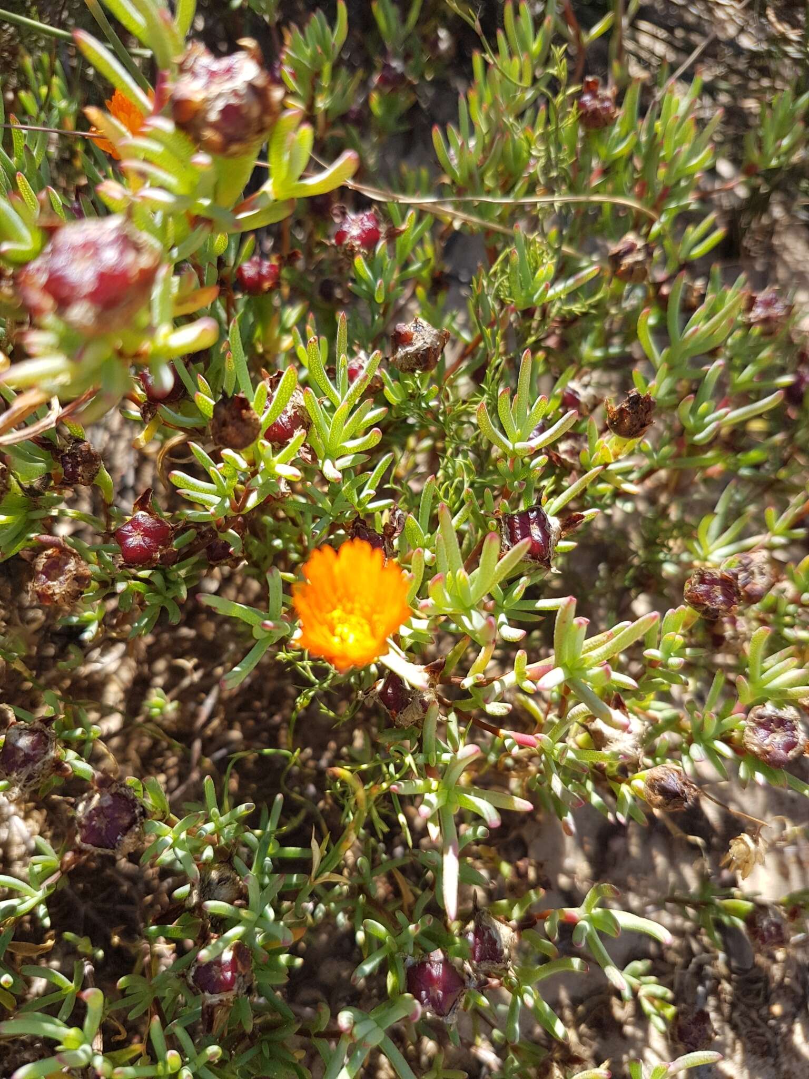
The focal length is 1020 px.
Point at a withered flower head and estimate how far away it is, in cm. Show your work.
Location: (226, 99)
Endpoints: (197, 41), (249, 151)
Span in pixels = √((249 − 197)² + (151 − 41)²) = 122 px
Real span ≈ 1.2 cm
Depth = focal length × real span / span in pixels = 1020 × 1.2 / 122 = 10.0 cm
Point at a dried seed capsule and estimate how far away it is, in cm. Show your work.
Location: (92, 275)
Endpoints: (21, 299), (160, 252)
Span in pixels = √((160 − 21)² + (299 − 252)²) = 147 px
Real span ≈ 1.3 cm
Depth = focal length × real span / span in pixels = 1020 × 1.3 / 147 = 9.0 cm
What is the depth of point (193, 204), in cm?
10.4
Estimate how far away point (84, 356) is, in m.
0.095
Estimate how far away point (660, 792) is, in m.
0.140
